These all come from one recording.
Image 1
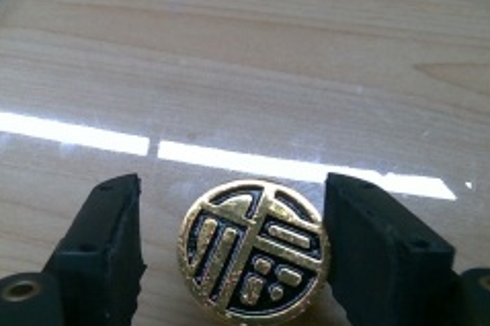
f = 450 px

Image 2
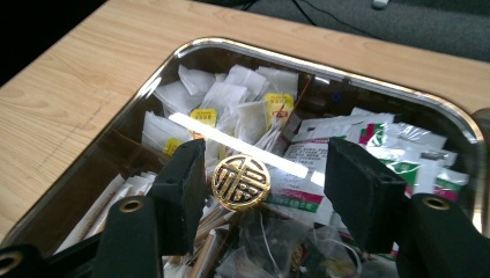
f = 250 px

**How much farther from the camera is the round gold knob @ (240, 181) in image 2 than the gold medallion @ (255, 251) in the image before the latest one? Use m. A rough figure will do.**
0.04

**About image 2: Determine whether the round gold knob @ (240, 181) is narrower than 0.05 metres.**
Yes.

